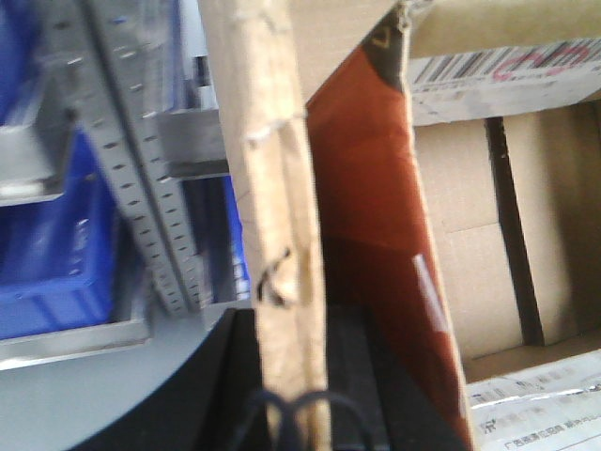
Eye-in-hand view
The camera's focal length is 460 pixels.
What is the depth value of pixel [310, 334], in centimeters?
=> Depth: 7.3 cm.
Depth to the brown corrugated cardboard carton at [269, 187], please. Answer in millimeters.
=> That's 75 mm.
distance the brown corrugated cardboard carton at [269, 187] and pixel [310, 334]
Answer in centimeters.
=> Looks like 2.4 cm.
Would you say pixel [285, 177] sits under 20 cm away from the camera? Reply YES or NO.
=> YES
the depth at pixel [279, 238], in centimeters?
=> Roughly 7.6 cm from the viewpoint.
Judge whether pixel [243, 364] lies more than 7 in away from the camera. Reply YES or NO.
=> NO
